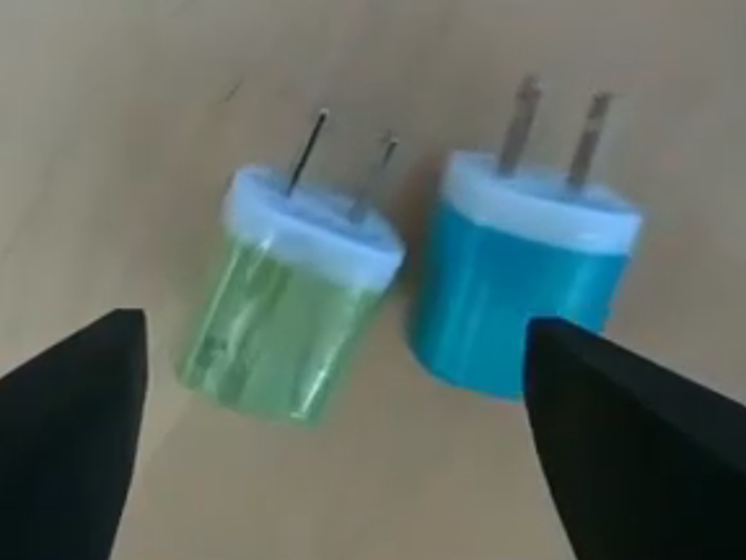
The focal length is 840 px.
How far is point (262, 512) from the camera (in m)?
0.176
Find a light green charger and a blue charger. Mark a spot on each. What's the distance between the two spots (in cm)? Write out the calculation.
Light green charger: at (283, 304), depth: about 13.3 cm
Blue charger: at (527, 278), depth: about 13.2 cm
Offset in the image plane: about 3.8 cm
Depth offset = 13.3 - 13.2 = 0.1 cm
Total distance = sqrt(offset in the image plane^2 + depth offset^2) = sqrt(3.8^2 + 0.1^2) = 3.8 cm
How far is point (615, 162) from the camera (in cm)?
15.7
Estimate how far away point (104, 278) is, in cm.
16.3
